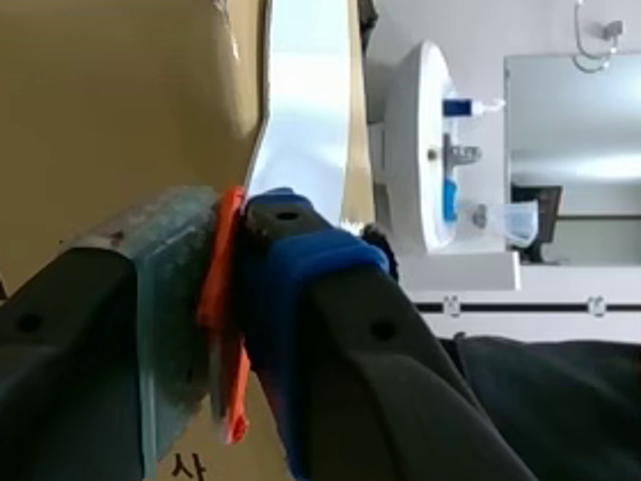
How far is pixel (x=397, y=161) from me, looking through this camera, in metres? Round it.
=> 2.2m
So which is further, pixel (x=392, y=472) or the paddle near (x=307, y=44)?
=> the paddle near (x=307, y=44)
From the camera, how far is pixel (x=573, y=207), in metres? Round it.
=> 2.8m
How far off is pixel (x=470, y=33) from whoever took this picture, in metres? Round it.
=> 2.5m
Quick one: depth of pixel (x=612, y=8), in metres? Round it.
=> 2.4m
Work out how far pixel (x=568, y=271) is from the camera's viewpoint. Report lengths in metres. Round it.
=> 2.4m
